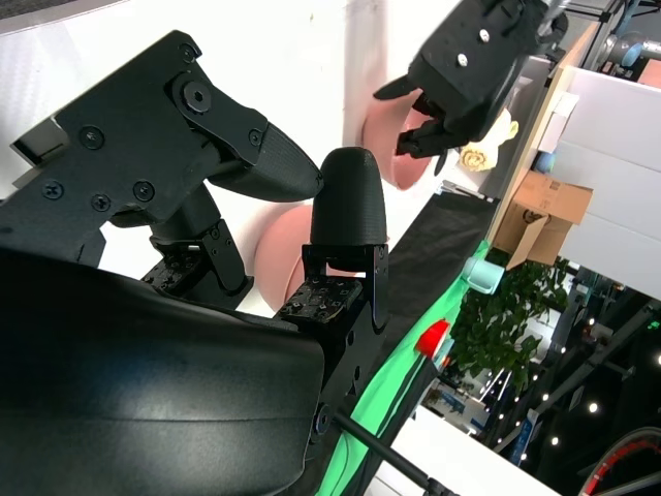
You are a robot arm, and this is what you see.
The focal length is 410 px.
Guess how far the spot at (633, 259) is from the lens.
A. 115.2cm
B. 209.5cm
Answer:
B
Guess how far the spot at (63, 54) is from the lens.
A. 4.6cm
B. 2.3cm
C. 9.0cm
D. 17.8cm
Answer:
D
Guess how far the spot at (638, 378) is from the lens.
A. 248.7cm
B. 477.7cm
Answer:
B
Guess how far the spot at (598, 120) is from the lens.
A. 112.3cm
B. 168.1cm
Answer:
B
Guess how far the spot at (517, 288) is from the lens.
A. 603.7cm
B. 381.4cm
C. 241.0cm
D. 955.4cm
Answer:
B
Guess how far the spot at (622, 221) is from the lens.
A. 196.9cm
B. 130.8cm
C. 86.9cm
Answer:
A
